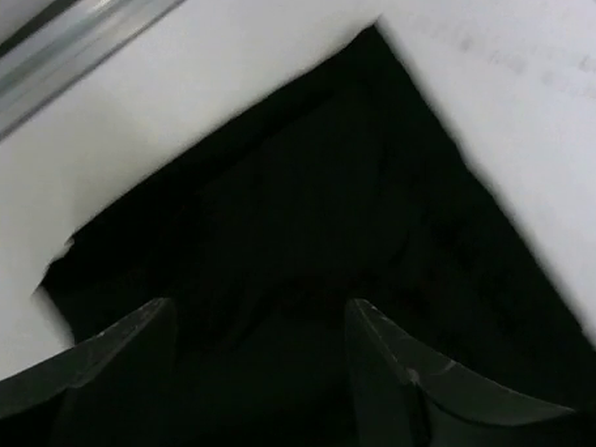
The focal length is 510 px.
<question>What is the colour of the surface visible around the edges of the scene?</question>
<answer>White or pale grey.</answer>
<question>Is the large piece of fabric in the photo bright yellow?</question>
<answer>No, it is black.</answer>
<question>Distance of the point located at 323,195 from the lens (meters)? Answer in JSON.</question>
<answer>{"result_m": 0.286}</answer>
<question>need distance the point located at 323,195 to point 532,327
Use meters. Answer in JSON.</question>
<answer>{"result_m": 0.147}</answer>
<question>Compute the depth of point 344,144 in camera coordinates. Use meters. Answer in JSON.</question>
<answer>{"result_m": 0.291}</answer>
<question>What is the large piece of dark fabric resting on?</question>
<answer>The dark fabric is resting on a white surface.</answer>
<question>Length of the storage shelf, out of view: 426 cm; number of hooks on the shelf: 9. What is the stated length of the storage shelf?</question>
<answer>426 cm.</answer>
